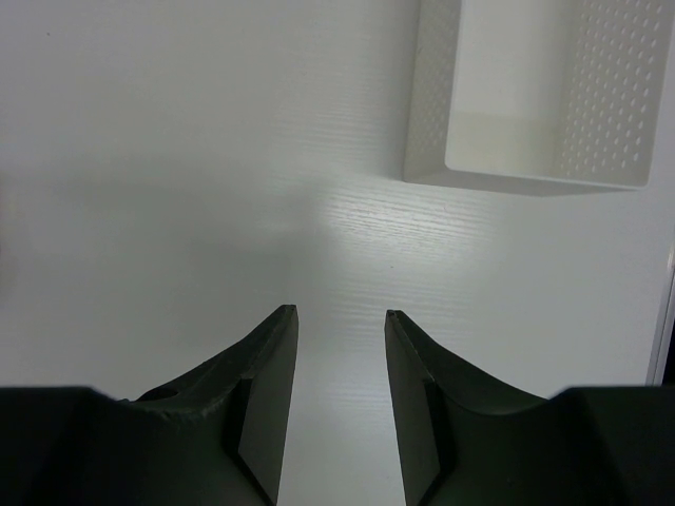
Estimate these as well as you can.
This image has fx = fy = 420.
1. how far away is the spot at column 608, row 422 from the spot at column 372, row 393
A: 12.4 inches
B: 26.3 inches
A
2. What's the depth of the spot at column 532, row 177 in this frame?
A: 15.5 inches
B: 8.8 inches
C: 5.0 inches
B
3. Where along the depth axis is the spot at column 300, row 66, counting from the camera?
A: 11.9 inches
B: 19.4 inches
A
